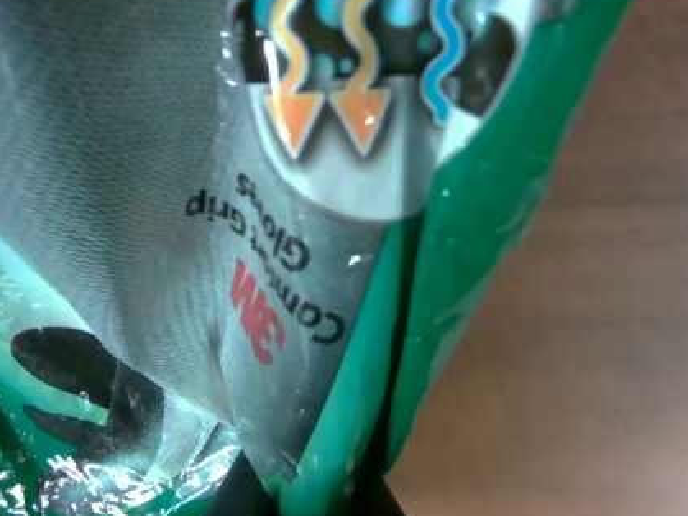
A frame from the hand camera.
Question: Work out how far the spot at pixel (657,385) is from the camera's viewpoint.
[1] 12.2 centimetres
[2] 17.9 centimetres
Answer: [2] 17.9 centimetres

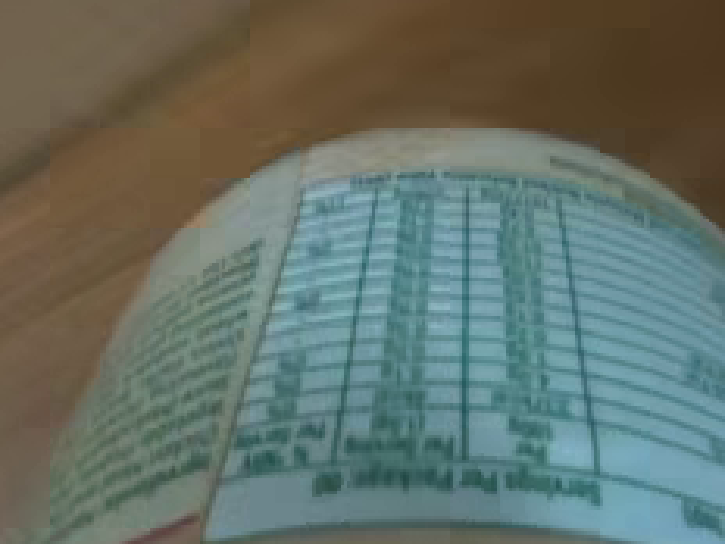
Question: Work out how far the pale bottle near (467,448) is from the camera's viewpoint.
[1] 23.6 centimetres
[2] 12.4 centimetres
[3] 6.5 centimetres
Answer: [3] 6.5 centimetres

